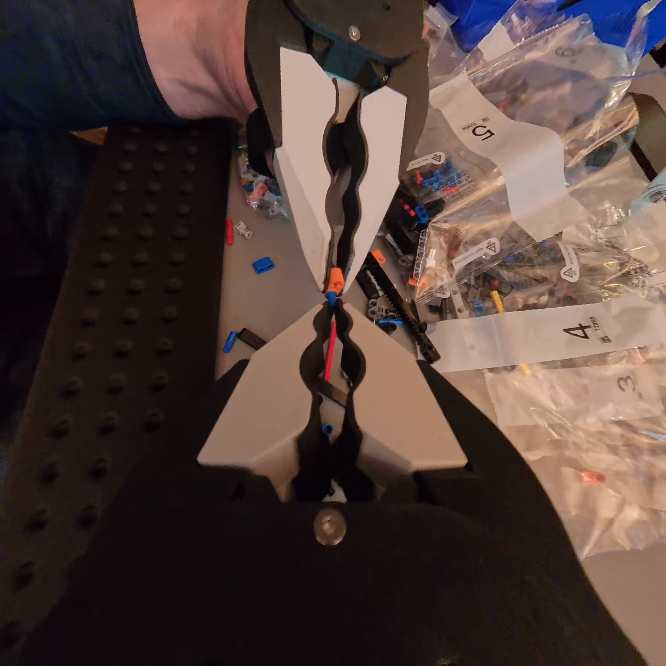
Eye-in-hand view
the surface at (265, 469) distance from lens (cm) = 6.4
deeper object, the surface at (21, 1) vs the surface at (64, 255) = surface at (64, 255)
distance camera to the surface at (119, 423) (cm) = 15.6
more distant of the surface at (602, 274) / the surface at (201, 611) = surface at (602, 274)
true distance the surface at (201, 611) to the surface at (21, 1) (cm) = 32.5
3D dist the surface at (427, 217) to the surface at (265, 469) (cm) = 21.9
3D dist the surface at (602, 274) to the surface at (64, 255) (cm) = 54.2
